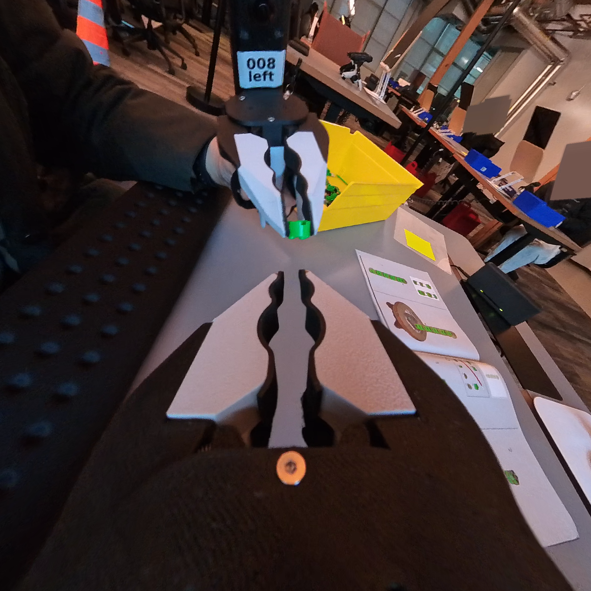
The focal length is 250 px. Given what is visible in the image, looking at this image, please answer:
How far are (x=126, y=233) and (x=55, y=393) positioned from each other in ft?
0.48

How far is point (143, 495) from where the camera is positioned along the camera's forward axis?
46mm

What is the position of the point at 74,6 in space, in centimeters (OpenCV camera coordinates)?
(-135.6, -177.8, 152.3)

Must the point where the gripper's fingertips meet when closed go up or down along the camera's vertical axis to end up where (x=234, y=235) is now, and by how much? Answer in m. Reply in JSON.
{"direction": "up", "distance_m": 0.067}

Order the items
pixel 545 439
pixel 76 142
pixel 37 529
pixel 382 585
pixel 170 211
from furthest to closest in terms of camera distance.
pixel 545 439 → pixel 76 142 → pixel 170 211 → pixel 37 529 → pixel 382 585

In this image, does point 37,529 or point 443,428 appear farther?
point 37,529

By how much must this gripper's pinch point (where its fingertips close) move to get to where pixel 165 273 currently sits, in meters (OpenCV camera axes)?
(-0.117, -0.007, 0.072)

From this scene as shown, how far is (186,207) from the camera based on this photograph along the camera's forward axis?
29.4 cm

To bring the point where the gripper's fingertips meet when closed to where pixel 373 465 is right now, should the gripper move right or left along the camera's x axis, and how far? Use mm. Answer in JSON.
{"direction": "right", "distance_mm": 17}

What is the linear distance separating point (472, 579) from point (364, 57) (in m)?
2.10

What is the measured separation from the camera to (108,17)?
241.4 centimetres

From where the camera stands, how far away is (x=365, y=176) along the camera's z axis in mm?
598

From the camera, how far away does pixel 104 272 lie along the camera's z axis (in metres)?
0.20

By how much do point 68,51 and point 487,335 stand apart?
701 millimetres

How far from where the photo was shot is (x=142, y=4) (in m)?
2.30

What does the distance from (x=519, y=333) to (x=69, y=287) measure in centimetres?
71.2

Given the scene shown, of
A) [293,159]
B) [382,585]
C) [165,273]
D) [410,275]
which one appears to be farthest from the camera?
[410,275]

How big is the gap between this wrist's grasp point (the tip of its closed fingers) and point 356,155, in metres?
0.57

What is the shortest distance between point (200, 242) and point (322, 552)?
280mm

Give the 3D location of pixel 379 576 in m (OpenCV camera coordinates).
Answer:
(0.013, 0.043, 0.038)

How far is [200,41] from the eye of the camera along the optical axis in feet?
12.13

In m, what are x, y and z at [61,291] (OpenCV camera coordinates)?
(-0.170, -0.003, 0.180)

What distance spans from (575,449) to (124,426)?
0.54 m

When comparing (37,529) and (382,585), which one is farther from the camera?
(37,529)

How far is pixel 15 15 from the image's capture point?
221 mm

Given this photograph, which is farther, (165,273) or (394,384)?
(165,273)

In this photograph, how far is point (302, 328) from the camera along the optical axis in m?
0.28
